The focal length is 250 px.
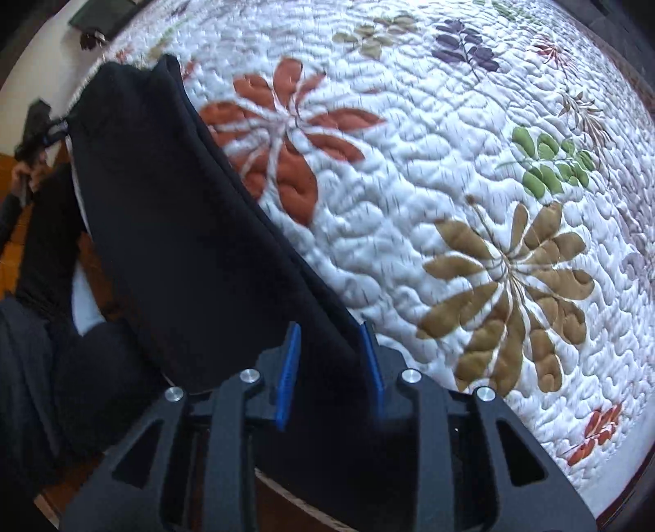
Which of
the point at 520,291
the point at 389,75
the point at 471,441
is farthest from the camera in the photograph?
the point at 389,75

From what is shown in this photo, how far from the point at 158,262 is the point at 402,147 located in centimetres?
19.3

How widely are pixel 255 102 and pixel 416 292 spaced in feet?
0.647

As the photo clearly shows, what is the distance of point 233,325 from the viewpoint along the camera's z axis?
0.155m

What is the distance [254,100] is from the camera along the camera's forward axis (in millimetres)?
176

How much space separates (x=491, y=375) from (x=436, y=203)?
0.384 ft

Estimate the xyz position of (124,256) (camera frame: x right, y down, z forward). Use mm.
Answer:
(-171, -10, 159)

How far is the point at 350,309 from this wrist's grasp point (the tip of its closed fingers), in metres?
0.026

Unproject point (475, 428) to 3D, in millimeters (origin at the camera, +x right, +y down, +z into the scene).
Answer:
(45, 49, 55)

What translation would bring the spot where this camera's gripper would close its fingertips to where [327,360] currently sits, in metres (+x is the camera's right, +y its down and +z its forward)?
(-0.002, 0.019, 0.017)

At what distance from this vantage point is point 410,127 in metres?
0.147

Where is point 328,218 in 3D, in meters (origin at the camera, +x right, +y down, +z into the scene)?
(0.000, -0.031, 0.154)

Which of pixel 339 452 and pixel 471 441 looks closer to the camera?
pixel 471 441

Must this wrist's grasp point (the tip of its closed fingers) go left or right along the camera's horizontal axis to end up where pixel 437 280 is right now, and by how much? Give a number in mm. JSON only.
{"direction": "right", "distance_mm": 63}

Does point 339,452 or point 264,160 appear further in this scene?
point 264,160

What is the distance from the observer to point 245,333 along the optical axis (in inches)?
6.06

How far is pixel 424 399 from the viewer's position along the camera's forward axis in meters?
0.064

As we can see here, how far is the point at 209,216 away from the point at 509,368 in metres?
0.230

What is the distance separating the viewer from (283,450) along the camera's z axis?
0.473 ft

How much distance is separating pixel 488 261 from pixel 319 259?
10.6 centimetres

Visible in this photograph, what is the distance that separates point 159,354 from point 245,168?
163 mm

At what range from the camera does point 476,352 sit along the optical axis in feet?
0.429

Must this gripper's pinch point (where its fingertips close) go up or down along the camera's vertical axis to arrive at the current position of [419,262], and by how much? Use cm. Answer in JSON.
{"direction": "up", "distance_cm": 4.0}

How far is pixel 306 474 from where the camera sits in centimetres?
14.2

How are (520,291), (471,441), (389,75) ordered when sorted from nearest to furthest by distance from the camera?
(471,441) < (520,291) < (389,75)

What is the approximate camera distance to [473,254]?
0.134 metres
